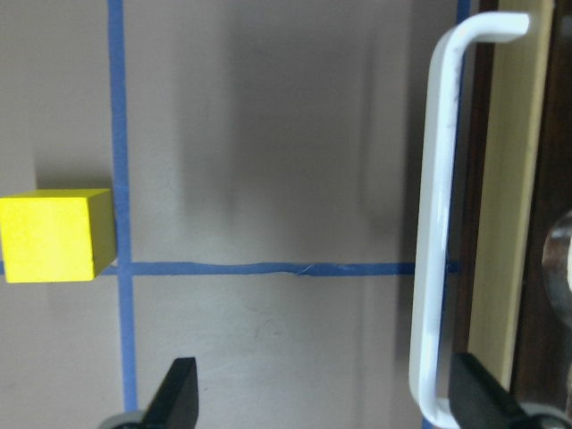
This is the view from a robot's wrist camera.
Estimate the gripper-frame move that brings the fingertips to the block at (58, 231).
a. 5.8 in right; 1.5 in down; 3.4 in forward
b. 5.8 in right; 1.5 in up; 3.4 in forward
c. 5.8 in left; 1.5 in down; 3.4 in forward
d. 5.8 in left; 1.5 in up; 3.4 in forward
d.
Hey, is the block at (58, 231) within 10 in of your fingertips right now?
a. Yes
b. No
a.
